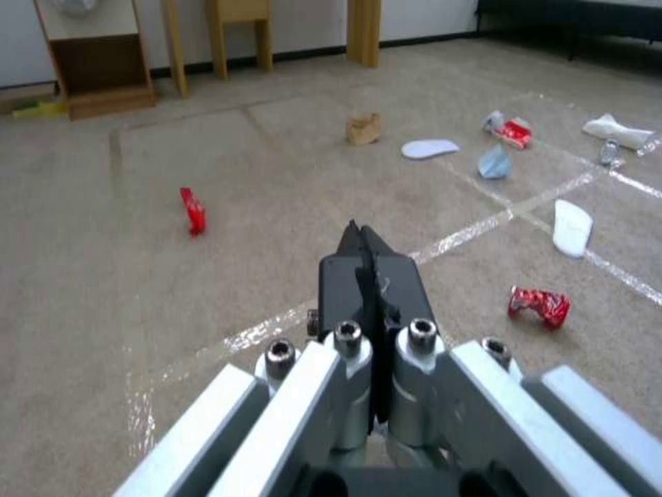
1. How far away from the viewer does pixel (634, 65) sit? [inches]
102.3 inches
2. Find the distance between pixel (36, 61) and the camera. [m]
1.891 metres
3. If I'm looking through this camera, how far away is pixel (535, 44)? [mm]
3201 millimetres
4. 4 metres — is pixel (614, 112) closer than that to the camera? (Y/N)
Y
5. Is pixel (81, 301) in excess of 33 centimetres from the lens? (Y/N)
Y
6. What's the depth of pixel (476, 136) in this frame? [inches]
62.4 inches
